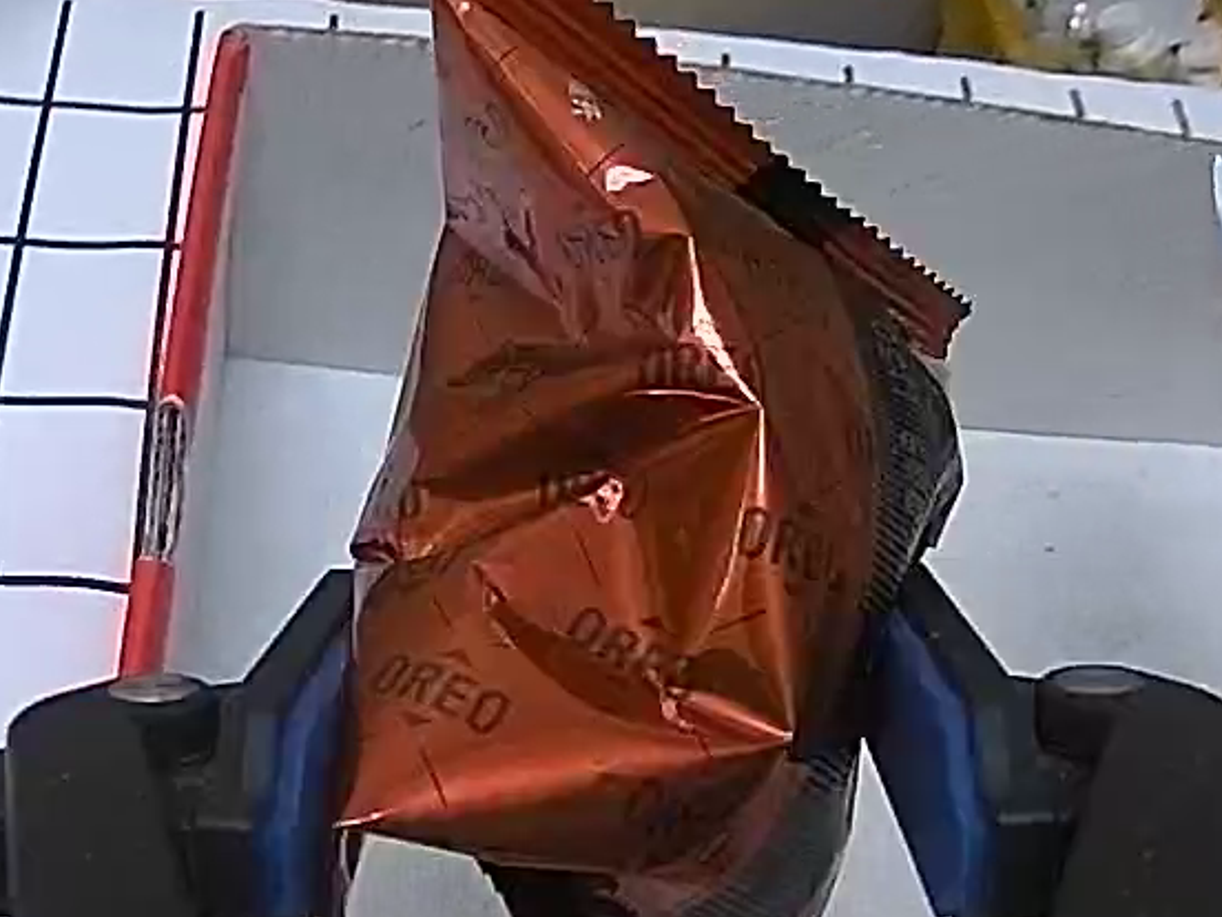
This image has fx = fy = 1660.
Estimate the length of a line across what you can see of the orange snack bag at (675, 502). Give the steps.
Real span ≈ 4.6 cm
Edge pixels: (385, 463), (931, 538)
Apparent span = √((931 - 385)² + (538 - 463)²) = 551 px
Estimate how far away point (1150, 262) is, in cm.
36.0
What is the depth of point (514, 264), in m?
0.138
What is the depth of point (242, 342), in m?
0.371
